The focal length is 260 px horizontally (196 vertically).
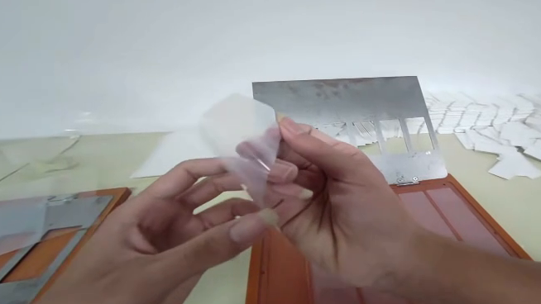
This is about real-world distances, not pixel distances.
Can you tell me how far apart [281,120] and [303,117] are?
0.878ft

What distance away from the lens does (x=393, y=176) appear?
375 millimetres

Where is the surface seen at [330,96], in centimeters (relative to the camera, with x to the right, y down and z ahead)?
(9.4, -12.1, 41.2)

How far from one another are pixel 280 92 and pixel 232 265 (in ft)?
1.037

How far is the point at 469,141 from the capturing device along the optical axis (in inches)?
17.73

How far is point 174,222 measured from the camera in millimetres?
186

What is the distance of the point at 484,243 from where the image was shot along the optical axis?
0.263 meters

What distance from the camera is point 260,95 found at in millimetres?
432

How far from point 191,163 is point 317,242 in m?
0.098

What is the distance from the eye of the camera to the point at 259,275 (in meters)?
0.299

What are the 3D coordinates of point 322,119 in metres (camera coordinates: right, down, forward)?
(0.081, -0.068, 0.409)

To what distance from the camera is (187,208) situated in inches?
7.83

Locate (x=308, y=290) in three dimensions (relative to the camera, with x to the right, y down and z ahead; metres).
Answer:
(0.039, 0.178, 0.269)

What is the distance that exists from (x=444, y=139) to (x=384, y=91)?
219mm

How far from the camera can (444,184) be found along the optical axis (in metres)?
0.354

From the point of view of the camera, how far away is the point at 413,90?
0.393 meters
